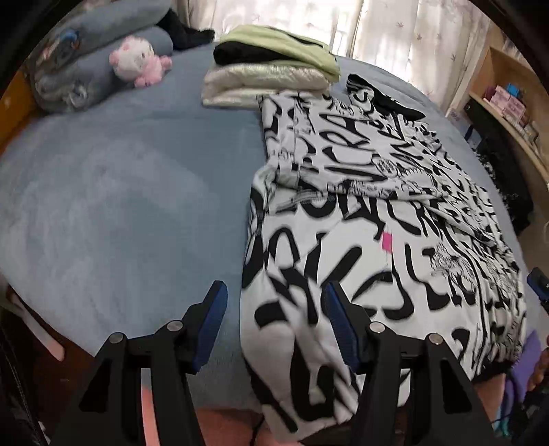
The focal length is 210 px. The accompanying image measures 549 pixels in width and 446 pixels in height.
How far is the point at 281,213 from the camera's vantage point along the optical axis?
9.31 inches

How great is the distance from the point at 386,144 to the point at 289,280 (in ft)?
1.17

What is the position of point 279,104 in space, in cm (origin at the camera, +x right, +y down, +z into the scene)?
(1.0, -23.8, 33.6)

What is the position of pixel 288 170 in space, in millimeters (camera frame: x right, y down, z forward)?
(18, -78, 252)

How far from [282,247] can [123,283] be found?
16.8 centimetres

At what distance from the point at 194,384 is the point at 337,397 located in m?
0.11

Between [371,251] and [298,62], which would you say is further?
[298,62]

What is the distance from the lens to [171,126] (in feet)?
1.08

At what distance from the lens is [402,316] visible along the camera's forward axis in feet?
0.49

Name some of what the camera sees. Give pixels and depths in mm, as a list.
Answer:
- bed (120, 192): 232 mm

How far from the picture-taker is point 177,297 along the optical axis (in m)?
0.18

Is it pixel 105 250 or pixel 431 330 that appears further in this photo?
pixel 105 250

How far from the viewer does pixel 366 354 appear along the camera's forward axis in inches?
2.54

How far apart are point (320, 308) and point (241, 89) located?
42.7 centimetres

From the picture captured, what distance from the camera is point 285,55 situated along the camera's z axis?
0.31 meters

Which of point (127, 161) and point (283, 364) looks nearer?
point (283, 364)

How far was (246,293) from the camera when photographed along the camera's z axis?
0.521 ft

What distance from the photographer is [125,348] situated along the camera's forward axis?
0.06 metres
